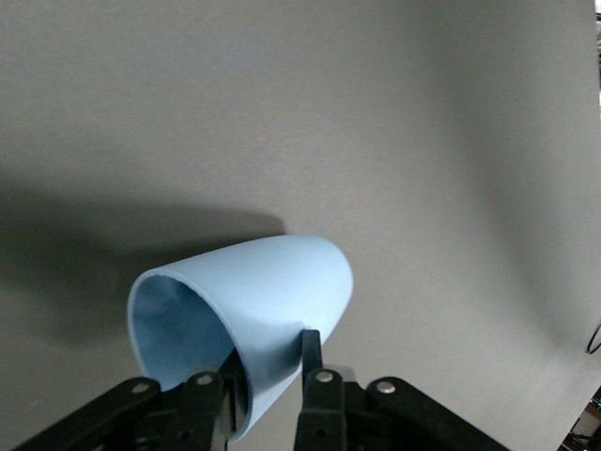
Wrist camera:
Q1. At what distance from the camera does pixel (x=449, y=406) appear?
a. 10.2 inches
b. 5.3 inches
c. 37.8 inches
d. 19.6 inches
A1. d.

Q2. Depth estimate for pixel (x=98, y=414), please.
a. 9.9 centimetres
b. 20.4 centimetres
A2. a.

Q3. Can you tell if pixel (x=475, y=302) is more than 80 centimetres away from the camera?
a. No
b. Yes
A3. a.

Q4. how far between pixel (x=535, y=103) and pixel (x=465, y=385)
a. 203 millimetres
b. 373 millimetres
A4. b.

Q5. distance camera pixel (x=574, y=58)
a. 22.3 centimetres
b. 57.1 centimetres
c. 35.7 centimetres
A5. c.

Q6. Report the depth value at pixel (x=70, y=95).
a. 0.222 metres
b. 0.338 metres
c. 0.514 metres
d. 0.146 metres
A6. d.

